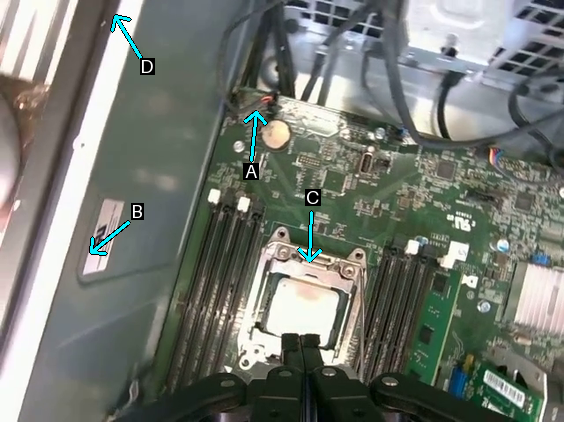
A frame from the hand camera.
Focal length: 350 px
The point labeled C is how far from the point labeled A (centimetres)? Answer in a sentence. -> The real-world distance between the point labeled A and the point labeled C is approximately 11.2 cm.
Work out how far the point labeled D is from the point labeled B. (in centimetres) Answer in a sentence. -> Measured in 3D, the distance from the point labeled D to the point labeled B is 8.3 cm.
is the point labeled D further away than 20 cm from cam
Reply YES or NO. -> NO
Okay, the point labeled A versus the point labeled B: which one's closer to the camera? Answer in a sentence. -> In this photo, of the point labeled A and the point labeled B, the one closer to the camera is the point labeled B.
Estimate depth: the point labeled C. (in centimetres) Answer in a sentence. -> From where the picture was taken, the point labeled C is about 24.0 cm away.
